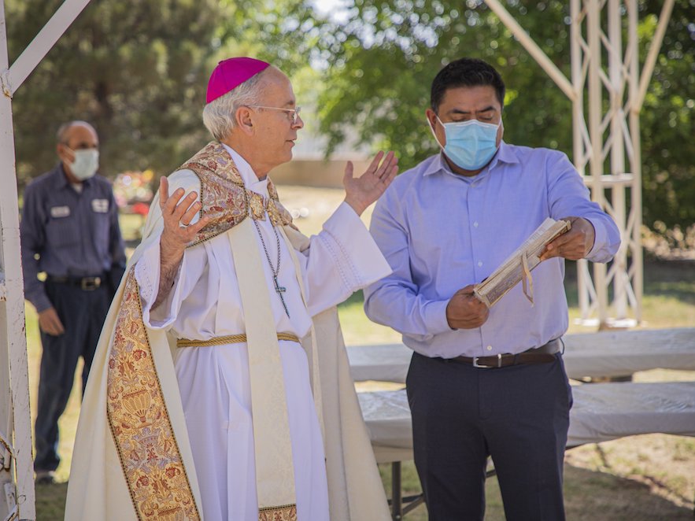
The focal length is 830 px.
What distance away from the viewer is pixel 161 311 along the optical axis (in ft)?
9.29

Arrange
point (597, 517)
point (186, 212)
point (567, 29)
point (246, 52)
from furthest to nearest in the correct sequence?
point (246, 52) > point (567, 29) > point (597, 517) > point (186, 212)

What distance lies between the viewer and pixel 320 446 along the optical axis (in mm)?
3017

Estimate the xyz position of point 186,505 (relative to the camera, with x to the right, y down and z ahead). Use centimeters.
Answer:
(-53, 81, 274)

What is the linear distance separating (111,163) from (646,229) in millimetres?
12725

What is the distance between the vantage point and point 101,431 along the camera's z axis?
2748 millimetres

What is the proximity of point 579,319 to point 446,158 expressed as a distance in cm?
660

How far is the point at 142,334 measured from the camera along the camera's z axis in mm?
2739

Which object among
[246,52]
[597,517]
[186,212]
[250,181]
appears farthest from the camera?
[246,52]

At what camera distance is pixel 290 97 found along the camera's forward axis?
2.98m

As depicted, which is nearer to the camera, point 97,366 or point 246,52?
point 97,366

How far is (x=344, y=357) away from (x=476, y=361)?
545 mm

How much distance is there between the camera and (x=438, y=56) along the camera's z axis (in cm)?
1499

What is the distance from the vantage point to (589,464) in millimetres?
5821

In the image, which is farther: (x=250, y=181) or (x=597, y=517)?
(x=597, y=517)

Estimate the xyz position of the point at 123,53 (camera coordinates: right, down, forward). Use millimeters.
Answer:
(-5557, -5119, 20534)

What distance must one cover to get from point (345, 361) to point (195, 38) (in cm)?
2048

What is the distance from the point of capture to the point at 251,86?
2930 mm

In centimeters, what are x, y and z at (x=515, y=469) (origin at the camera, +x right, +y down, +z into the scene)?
(60, 75, 297)

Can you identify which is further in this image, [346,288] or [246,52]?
[246,52]

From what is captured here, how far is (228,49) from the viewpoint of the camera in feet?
73.0

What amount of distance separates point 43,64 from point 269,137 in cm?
1947

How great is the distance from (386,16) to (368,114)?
181 centimetres
